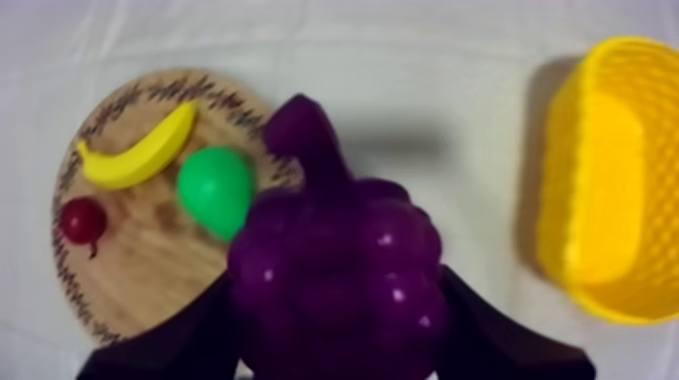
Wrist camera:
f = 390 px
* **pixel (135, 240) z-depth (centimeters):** 34.5
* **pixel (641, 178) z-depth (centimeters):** 32.4
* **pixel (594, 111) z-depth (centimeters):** 32.7
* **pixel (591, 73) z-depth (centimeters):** 22.5
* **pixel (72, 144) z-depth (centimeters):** 34.5
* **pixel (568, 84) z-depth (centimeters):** 25.7
